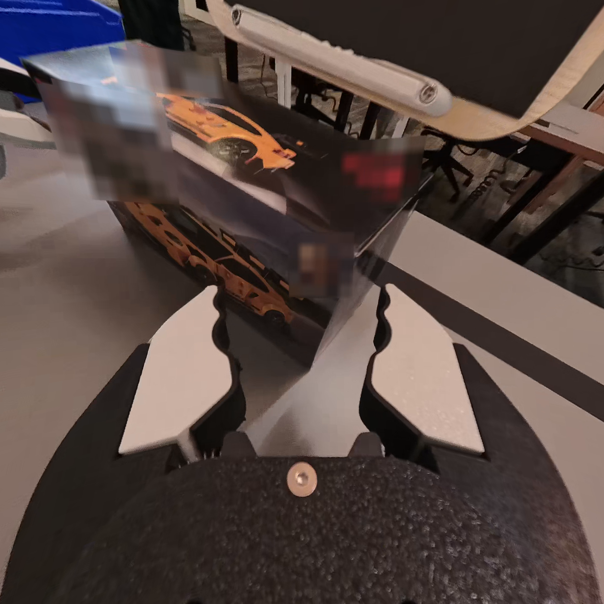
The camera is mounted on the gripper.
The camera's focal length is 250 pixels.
1. distance camera the surface at (200, 19)
Give it in mm.
3967 mm
2. Of the surface at (310, 100) and the surface at (163, 337), which is a longer way from the camera?
the surface at (310, 100)
3. From the camera, how far is the surface at (517, 526) (mm)?
47 mm
4. Compare the surface at (490, 304) with the surface at (321, 109): which one is closer to the camera?
the surface at (490, 304)
